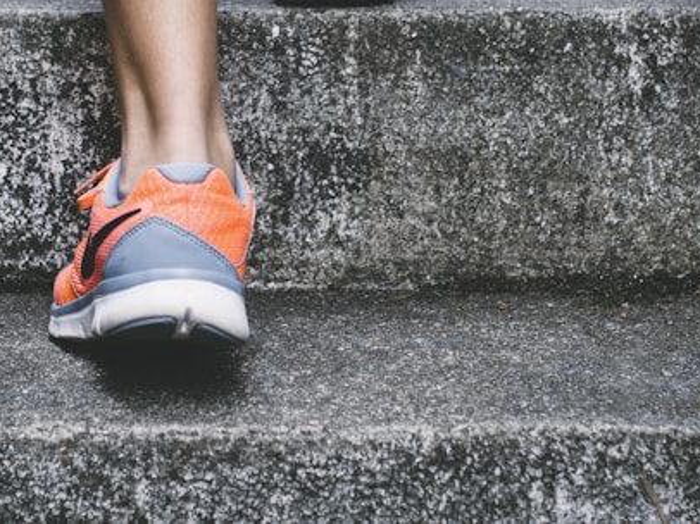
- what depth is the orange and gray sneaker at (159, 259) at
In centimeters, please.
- Depth: 64.7 cm.
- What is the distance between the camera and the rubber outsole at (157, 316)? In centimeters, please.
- Depth: 64.0 cm.
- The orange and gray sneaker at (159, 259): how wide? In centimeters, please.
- That'd be about 10.3 cm.
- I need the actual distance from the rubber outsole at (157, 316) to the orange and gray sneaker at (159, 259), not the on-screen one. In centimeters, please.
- Just about 2.8 cm.
